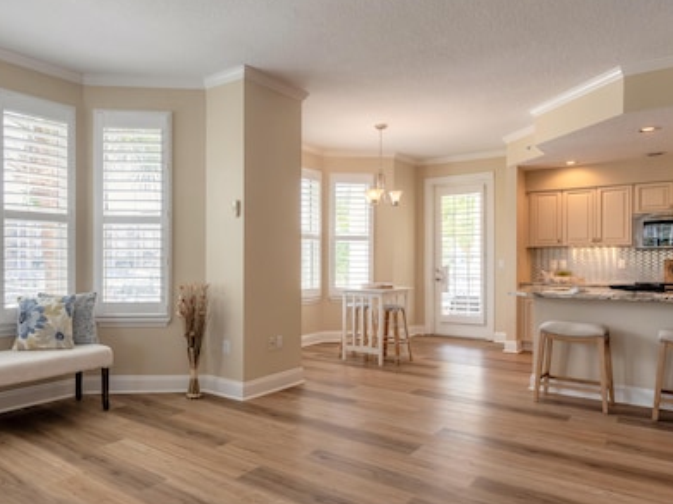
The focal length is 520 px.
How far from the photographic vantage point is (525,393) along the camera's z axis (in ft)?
16.0

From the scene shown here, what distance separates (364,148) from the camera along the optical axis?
758 centimetres

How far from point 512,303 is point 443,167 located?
2.40 metres

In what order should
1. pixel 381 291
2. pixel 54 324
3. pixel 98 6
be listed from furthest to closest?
1. pixel 381 291
2. pixel 54 324
3. pixel 98 6

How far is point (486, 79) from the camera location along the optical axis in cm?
484

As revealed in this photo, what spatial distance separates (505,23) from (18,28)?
3374mm

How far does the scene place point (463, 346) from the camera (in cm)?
738

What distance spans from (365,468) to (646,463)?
1.68m

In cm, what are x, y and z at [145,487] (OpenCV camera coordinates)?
(-102, 125, 265)

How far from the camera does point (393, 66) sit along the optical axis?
174 inches

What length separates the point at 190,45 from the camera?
3878mm

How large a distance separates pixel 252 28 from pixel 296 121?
4.67 ft

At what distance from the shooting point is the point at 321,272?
24.7 feet

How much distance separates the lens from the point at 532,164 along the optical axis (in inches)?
277

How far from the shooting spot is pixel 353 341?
646cm

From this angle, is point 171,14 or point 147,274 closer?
point 171,14

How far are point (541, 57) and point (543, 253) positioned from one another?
12.3 feet

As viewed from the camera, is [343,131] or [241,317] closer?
[241,317]

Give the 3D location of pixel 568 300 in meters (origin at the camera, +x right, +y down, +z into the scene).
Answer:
(2.08, 0.44, 4.97)

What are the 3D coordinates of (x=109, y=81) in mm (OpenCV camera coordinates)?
(-2029, -1514, 4459)

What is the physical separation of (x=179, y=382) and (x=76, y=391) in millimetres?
870

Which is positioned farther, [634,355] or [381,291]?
[381,291]

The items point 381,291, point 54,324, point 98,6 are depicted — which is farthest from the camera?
point 381,291
